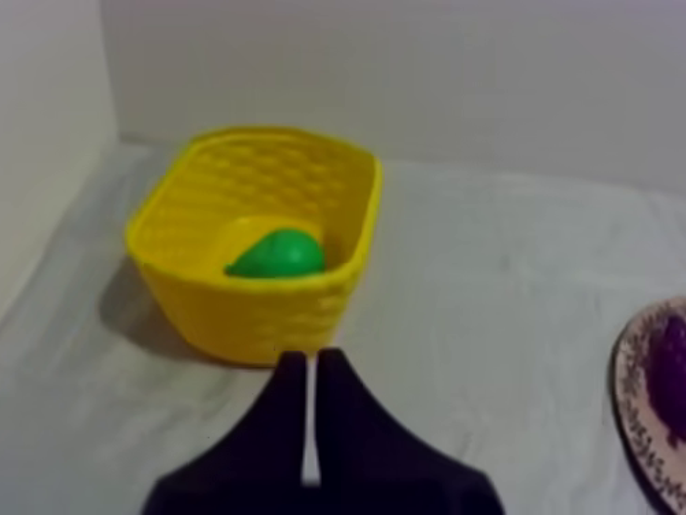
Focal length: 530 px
How far is the pear at x=278, y=256 from where the picture was taken (cm)?
Answer: That's 45.4 cm.
Which is the more distant of the basket at x=248, y=322 and the point at x=178, y=78?
Answer: My answer is the point at x=178, y=78.
Is the point at x=140, y=184 set back farther from the camera than the point at x=634, y=303? (Y/N)
Answer: Y
the camera and the point at x=130, y=447 more than 15 cm apart? (Y/N)
Answer: Y
I want to know how far the point at x=334, y=26 is from the camera. (Unit: cm)
Answer: Close to 61.5 cm.
Can you tell how far the point at x=588, y=258 is from the camera (cm)?
Answer: The depth is 58.8 cm.
From the camera, how far is the point at x=73, y=399 (cm)?
Answer: Estimated at 39.8 cm.
